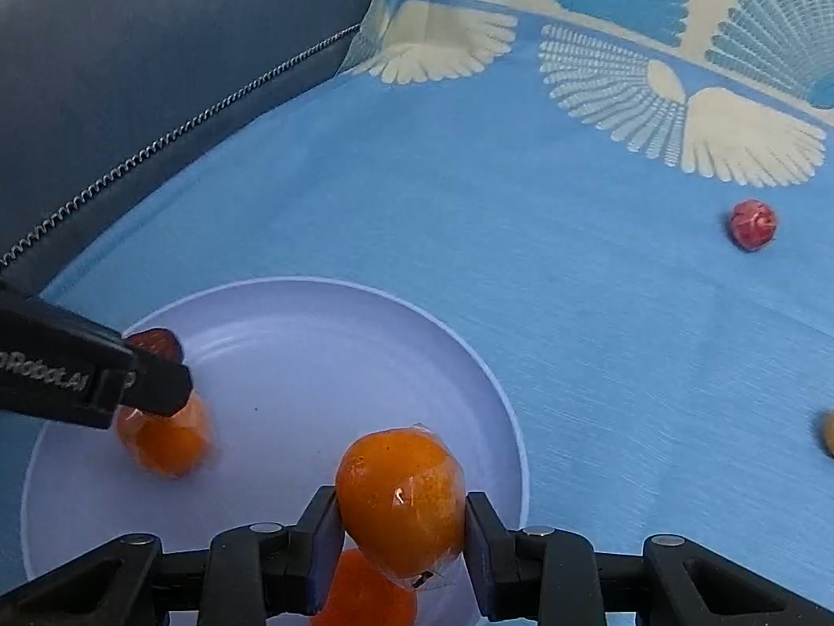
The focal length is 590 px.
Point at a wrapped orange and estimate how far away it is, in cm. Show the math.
Pixel: (401, 496)
Opposite edges: (365, 435), (440, 563)
Span in pixels = √((440 - 365)² + (563 - 435)²) = 148 px
Actual span ≈ 3.4 cm
Distance = focal length × actual span / span in pixels = 590 × 3.4 / 148 = 13.6 cm
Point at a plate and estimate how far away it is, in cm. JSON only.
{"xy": [331, 374], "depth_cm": 25.3}
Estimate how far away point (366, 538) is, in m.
0.126
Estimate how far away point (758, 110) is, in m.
0.404
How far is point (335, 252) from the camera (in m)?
0.317
